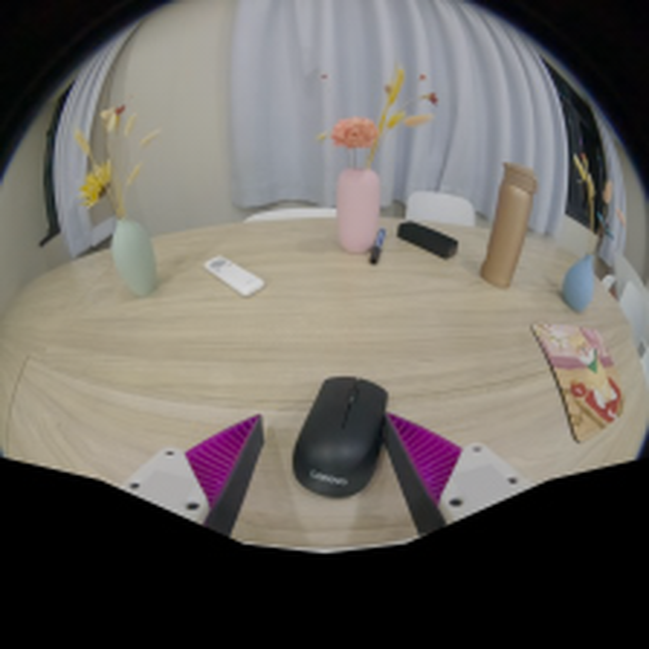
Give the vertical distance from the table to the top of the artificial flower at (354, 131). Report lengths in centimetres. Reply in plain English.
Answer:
The top of the artificial flower at (354, 131) is 22.7cm above the table.
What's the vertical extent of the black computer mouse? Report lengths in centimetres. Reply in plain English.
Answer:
As it sits, the black computer mouse is 4.6cm tall.
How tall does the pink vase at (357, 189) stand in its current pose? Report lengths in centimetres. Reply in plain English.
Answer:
In this pose, the height of the pink vase at (357, 189) is 14.1cm.
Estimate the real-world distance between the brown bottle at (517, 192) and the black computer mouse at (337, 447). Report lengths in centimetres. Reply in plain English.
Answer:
The distance of the brown bottle at (517, 192) from the black computer mouse at (337, 447) is about 40.1cm.
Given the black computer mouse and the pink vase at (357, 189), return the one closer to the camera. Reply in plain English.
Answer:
The nearer to the camera, of the black computer mouse and the pink vase at (357, 189), is the black computer mouse.
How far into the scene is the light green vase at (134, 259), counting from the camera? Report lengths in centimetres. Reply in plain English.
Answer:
The distance from the camera to the light green vase at (134, 259) is 29.0cm.
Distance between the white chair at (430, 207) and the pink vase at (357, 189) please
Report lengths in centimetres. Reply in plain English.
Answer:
The white chair at (430, 207) and the pink vase at (357, 189) sit about 68.7cm from each other.
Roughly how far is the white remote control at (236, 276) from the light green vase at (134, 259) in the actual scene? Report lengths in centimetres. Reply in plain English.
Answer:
Measured point to point, the white remote control at (236, 276) and the light green vase at (134, 259) are 16.9cm apart.
